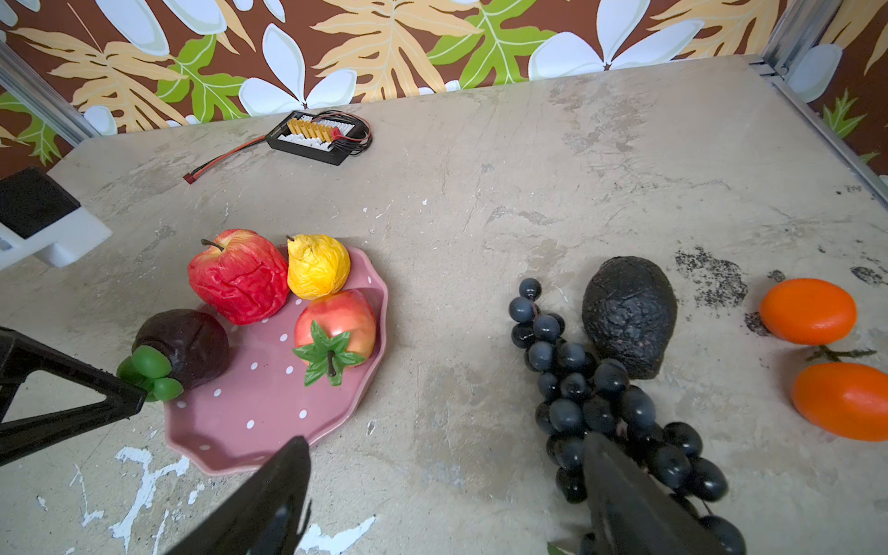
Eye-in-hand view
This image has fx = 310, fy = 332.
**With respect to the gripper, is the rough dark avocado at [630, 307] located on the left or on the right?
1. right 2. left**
1. right

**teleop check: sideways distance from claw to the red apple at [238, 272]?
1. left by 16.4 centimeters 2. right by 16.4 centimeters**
1. left by 16.4 centimeters

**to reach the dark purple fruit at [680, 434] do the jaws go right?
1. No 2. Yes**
2. Yes

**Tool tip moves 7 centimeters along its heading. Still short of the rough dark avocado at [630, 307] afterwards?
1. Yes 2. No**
1. Yes

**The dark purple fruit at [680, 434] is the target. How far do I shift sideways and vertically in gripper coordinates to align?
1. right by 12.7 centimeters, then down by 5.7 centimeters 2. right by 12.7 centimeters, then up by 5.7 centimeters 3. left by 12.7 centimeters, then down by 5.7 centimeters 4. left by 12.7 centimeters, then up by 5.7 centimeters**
1. right by 12.7 centimeters, then down by 5.7 centimeters

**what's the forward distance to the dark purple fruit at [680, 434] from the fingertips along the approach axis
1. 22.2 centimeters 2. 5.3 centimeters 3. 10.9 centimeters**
2. 5.3 centimeters

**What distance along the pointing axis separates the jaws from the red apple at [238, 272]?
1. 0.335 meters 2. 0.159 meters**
2. 0.159 meters

